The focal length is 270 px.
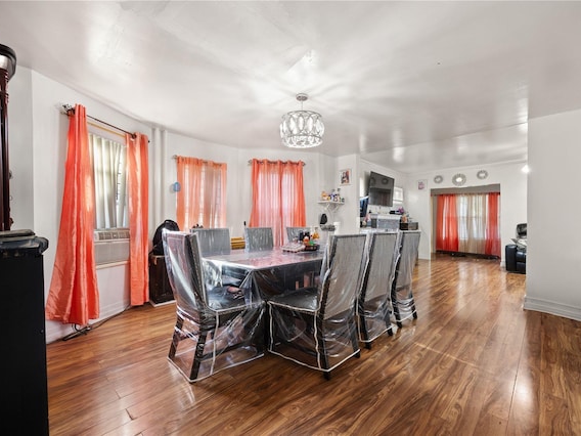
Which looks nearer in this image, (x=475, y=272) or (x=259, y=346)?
(x=259, y=346)

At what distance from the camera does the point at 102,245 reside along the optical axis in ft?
10.1

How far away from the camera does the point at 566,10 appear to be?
5.18 ft

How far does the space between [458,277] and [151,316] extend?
16.7 ft

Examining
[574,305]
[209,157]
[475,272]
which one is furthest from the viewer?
[475,272]

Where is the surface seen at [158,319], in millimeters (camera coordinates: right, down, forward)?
(-1432, 1103, 2972)

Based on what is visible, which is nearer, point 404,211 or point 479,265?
point 479,265

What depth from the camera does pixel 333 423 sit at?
4.73ft

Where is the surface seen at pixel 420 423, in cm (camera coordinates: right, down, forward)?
(70, 110, 144)

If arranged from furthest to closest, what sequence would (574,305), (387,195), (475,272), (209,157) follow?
(387,195) > (475,272) > (209,157) > (574,305)

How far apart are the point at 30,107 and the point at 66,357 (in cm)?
212

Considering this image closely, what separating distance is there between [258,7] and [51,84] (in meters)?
2.20

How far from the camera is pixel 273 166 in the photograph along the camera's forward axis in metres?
4.92

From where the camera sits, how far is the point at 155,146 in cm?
379

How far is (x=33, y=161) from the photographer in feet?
7.91

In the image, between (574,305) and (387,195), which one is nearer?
(574,305)

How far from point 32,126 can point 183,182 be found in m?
1.81

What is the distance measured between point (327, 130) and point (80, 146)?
9.40ft

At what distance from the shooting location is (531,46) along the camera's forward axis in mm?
1915

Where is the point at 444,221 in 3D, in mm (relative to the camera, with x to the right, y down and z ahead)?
(4758, 107, 8264)

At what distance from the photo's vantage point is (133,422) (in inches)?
58.4

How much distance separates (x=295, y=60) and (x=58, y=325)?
10.2ft

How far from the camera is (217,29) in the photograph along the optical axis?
5.83 ft
